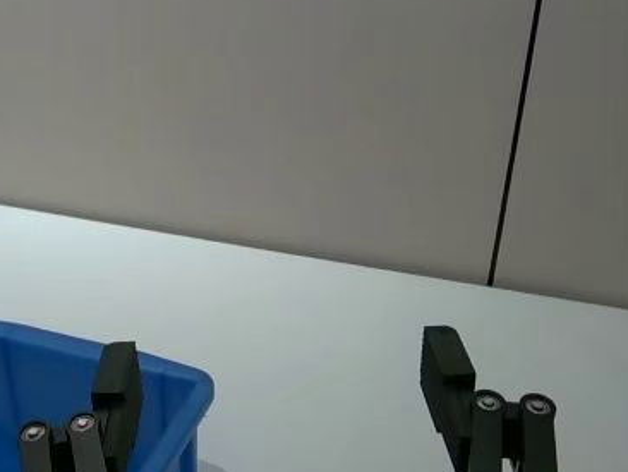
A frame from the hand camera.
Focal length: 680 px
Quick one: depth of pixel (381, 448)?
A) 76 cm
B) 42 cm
B)
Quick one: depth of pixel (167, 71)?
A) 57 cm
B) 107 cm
A)
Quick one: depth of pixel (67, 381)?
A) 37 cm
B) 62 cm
A)
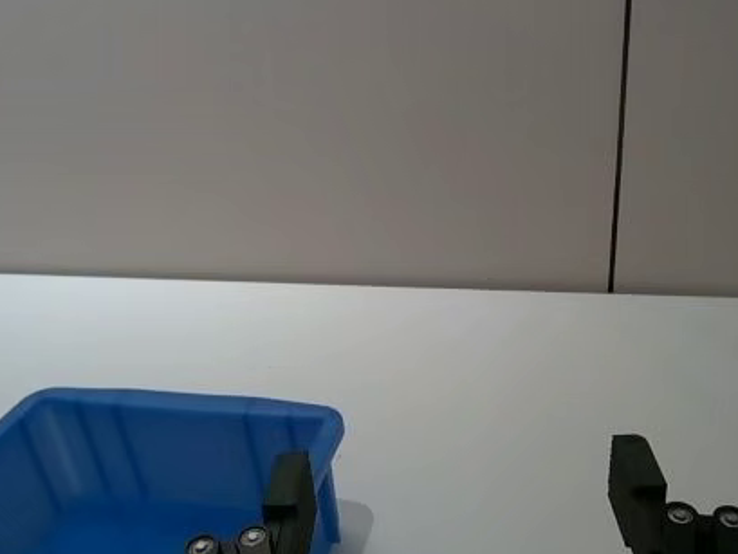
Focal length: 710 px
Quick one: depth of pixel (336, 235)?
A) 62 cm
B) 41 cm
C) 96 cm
A)
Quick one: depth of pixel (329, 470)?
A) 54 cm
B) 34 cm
B)
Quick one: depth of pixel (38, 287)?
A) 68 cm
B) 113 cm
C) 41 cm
A)
